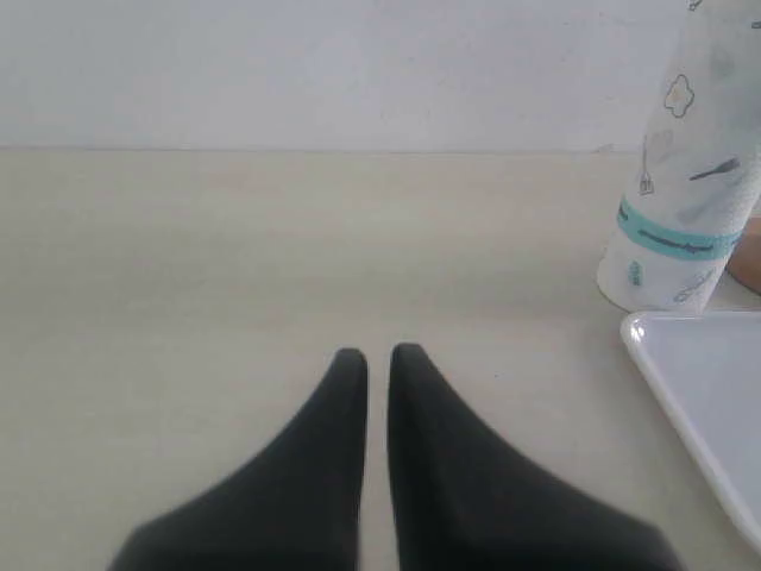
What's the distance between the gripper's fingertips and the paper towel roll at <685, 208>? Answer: 33.5 cm
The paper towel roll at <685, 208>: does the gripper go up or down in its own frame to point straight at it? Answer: down
